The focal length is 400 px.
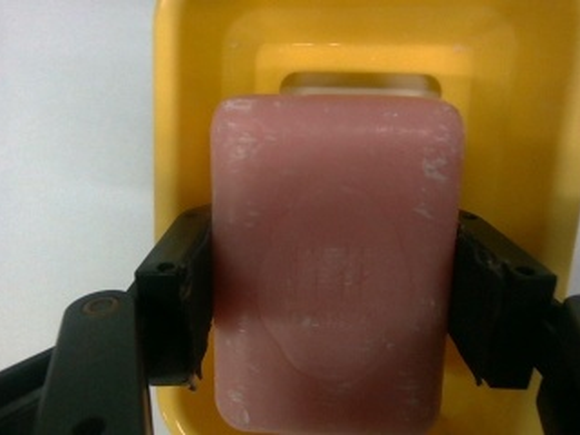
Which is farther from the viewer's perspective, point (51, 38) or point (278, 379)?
point (51, 38)

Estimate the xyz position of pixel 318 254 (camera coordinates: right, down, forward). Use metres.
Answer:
(0.005, 0.007, 0.072)

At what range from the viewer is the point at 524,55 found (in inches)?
3.43

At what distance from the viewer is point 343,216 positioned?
2.78 inches

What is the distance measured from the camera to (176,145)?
92 millimetres

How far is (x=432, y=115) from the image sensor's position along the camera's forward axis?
2.69 inches

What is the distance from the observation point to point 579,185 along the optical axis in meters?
0.080

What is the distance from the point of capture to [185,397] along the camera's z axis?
3.79 inches

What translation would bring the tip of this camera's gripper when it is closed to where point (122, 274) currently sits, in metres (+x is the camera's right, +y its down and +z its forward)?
(-0.067, 0.014, 0.026)

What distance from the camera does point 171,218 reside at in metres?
0.090

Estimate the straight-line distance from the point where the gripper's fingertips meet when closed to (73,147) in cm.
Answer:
9.0

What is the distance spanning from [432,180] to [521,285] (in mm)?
22

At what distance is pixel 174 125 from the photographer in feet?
0.296

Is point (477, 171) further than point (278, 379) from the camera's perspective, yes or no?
Yes

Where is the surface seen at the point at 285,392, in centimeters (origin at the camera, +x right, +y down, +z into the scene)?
(-0.1, 3.4, 7.6)

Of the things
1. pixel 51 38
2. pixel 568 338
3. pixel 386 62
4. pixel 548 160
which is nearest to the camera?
pixel 568 338

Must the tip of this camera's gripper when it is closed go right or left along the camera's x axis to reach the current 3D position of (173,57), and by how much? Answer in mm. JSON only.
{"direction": "left", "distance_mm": 34}

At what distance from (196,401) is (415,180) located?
7.5 cm

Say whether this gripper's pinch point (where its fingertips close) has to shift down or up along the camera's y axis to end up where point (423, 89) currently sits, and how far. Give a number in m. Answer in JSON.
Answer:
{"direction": "up", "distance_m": 0.041}

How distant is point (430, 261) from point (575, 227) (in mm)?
36

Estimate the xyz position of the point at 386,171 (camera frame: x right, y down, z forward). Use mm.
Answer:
(17, -8, 69)

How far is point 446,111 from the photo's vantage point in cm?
6.9

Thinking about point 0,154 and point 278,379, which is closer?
point 278,379

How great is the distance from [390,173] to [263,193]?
0.074ft

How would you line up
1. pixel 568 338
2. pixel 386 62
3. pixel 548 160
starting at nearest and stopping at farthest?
pixel 568 338 → pixel 548 160 → pixel 386 62

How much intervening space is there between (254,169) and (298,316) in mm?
29

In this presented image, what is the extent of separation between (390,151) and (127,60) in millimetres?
99
